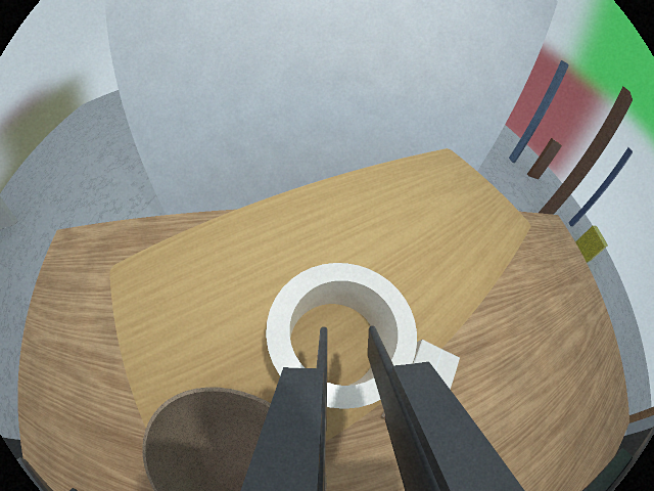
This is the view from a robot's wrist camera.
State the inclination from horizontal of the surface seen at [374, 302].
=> 90 deg
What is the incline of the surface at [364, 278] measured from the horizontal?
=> 1 deg
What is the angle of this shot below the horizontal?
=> 54 deg
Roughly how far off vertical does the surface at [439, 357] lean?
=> 90 deg
